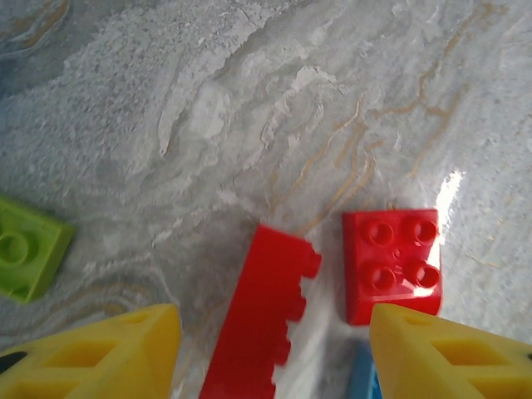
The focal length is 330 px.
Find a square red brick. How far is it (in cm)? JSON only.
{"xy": [392, 264], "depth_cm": 11.9}
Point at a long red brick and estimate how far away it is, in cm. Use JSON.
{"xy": [258, 324], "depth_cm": 10.7}
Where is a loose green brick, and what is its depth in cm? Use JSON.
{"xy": [25, 248], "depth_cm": 12.6}
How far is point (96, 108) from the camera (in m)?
0.138
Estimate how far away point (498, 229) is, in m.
0.139
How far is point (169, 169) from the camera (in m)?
0.138
